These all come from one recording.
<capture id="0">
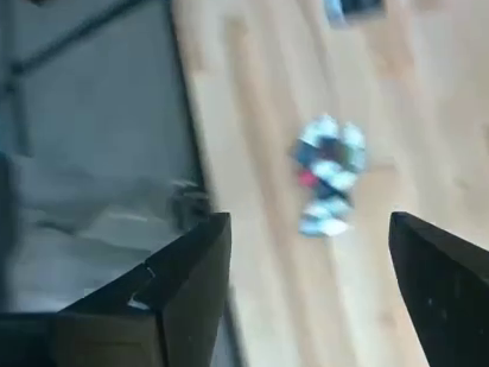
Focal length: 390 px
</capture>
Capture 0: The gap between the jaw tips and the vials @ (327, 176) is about 12.1 inches.
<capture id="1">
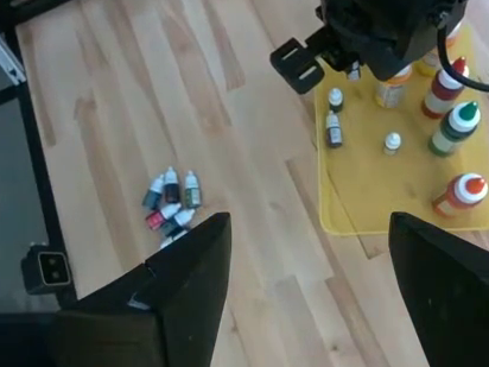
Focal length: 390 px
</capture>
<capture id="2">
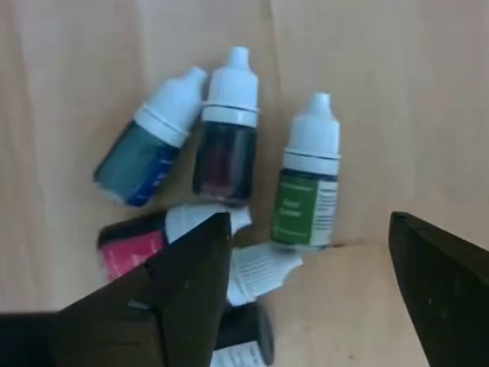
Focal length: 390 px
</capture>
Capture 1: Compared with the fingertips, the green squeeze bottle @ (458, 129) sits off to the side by 6.8 inches right.
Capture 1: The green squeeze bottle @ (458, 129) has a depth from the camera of 15.7 inches.
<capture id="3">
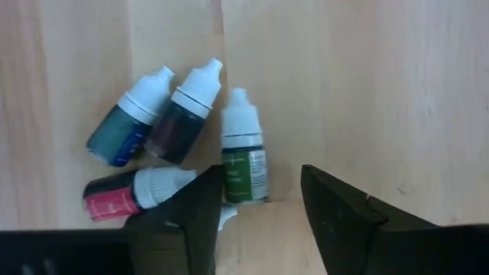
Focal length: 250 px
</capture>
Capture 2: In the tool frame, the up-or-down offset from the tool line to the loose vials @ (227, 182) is 0.4 inches up.
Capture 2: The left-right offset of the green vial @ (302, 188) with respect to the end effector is 0.2 inches left.
